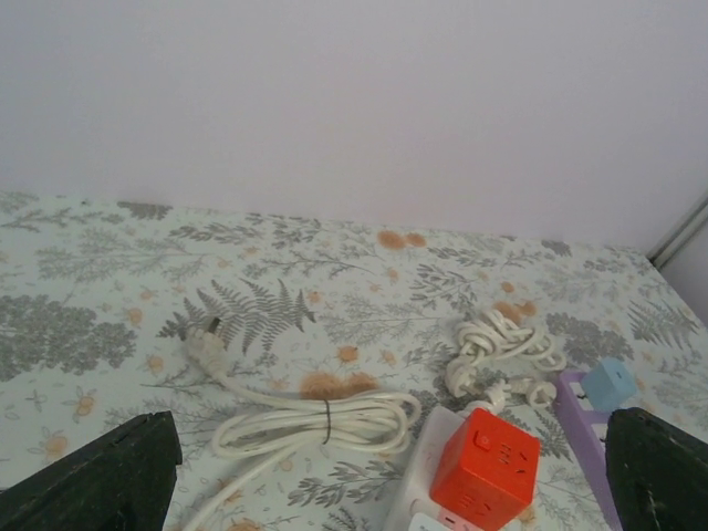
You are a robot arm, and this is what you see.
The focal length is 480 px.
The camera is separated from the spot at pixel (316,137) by 55.7 cm.
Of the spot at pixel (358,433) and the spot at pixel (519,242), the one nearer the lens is the spot at pixel (358,433).
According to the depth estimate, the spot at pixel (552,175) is 67.0 cm from the camera.
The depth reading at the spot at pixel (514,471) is 34.8 cm.
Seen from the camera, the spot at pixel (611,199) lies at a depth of 73.1 cm.
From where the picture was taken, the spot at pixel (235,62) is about 47.8 cm away.
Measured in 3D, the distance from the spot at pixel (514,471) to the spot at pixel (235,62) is 44.5 cm.
